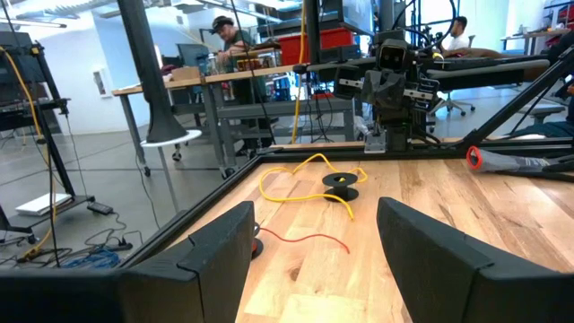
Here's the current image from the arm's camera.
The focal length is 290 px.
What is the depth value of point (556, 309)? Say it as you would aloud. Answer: four centimetres
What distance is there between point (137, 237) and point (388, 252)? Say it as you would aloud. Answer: two hundred twenty-two centimetres
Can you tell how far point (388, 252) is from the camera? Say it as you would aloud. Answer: ten centimetres
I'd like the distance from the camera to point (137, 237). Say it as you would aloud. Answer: one hundred ninety-eight centimetres
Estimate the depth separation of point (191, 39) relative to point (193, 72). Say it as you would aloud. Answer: two hundred thirty-six centimetres
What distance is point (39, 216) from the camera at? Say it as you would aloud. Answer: two hundred twenty-five centimetres
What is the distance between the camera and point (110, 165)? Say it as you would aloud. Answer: three hundred seventy-three centimetres
